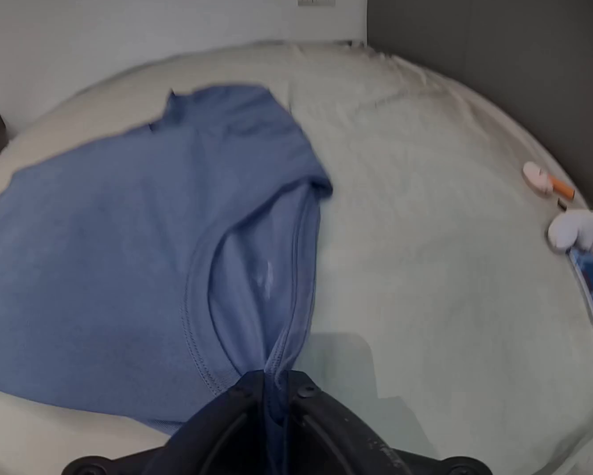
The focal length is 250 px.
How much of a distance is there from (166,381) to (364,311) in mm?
130

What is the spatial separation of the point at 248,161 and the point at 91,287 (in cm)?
18.0

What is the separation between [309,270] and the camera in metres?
0.165

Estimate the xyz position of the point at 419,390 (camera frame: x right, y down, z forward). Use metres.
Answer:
(0.077, 0.090, 0.122)

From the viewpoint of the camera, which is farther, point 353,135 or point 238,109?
point 238,109

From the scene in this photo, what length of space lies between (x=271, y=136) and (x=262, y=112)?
0.078 metres

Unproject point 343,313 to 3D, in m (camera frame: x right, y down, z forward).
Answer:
(0.031, 0.048, 0.155)

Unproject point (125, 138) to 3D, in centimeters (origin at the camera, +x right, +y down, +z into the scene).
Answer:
(-24.4, -15.2, 29.4)

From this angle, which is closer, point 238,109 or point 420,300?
point 420,300

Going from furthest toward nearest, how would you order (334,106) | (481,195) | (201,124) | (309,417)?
(334,106)
(201,124)
(481,195)
(309,417)

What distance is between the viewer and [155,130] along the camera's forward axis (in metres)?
0.307

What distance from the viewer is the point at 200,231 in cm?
18.0

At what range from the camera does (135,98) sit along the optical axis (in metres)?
0.508

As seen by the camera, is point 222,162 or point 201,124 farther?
point 201,124

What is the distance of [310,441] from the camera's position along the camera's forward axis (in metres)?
0.061

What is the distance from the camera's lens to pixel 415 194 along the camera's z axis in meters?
0.229

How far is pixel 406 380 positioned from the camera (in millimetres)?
126

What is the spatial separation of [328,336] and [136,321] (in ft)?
0.409

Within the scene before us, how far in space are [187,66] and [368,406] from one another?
3.334 feet

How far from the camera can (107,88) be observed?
76.1 cm

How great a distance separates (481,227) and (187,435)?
0.890ft

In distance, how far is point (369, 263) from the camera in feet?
0.587

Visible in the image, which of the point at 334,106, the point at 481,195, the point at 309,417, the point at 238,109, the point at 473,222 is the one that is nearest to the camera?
the point at 309,417
